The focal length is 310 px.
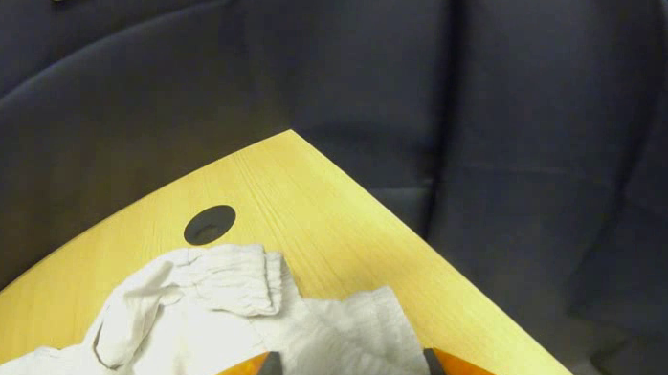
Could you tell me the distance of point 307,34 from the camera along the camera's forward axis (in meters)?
0.323

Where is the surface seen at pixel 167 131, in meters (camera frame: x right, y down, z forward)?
(-0.194, -0.081, 0.320)

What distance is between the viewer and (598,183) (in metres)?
0.305

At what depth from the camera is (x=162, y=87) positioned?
0.922ft

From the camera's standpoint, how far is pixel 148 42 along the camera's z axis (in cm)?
23.6

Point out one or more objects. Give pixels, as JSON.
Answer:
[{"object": "bunched trousers", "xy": [226, 326]}]

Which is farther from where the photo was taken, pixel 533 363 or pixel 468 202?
pixel 468 202

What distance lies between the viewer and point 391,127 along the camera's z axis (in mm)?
434

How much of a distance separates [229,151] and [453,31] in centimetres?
35.1

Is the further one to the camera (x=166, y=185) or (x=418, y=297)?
(x=166, y=185)

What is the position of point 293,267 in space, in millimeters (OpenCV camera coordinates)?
(-32, 71, 232)

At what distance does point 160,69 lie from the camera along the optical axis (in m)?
0.266

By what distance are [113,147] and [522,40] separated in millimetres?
509

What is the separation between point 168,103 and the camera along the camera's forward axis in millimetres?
299

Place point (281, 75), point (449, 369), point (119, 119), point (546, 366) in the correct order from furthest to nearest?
point (281, 75), point (119, 119), point (546, 366), point (449, 369)

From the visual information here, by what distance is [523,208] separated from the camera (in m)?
0.389

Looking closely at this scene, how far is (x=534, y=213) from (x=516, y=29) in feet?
0.973

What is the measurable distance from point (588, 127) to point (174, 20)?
0.492 metres
